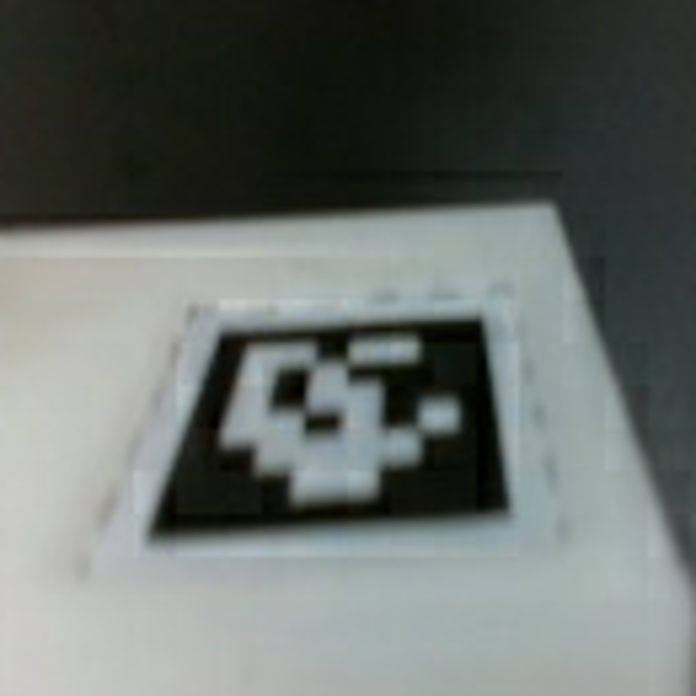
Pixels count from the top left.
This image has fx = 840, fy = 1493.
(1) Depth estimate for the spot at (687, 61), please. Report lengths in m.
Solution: Along the camera's viewing axis, the spot at (687, 61) is 0.117 m out.
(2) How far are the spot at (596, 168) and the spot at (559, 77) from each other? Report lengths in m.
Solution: Going straight from the spot at (596, 168) to the spot at (559, 77) covers 0.010 m.
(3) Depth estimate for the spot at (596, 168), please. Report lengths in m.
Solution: The spot at (596, 168) sits 0.122 m from the camera.
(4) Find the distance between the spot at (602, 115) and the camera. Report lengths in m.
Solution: The distance between the lens and the spot at (602, 115) is 0.120 m.
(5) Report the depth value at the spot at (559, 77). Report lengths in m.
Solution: The depth at the spot at (559, 77) is 0.119 m.
